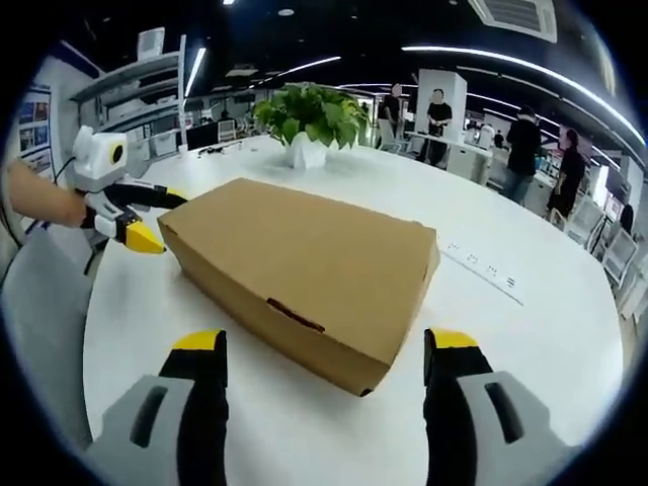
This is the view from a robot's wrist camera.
what depth is the spot at pixel <265, 76> at
Reply in plain English. I'd estimate 195.6 in.
how far away is the spot at pixel <259, 383> from the camera in this shot
Reply in plain English. The spot at pixel <259, 383> sits about 6.0 in away.
Work out how far the spot at pixel <191, 200> is from the camera's viewpoint. Reply in plain English. It's roughly 9.9 in from the lens.
The spot at pixel <415, 264> or the spot at pixel <251, 324>: which one is farther away from the camera? Reply in plain English. My answer is the spot at pixel <251, 324>.
Range to the spot at pixel <252, 141>? Reply in plain English. Maybe 54.8 in.
The spot at pixel <269, 270> — depth? Reply in plain English. The depth is 5.8 in.
So how far is the spot at pixel <415, 264> from the spot at pixel <191, 200>? Reply in plain English. About 11.1 in, straight-line.
How far from the spot at pixel <252, 141> is the spot at pixel <251, 324>? Reply in plain English. Roughly 60.0 in.
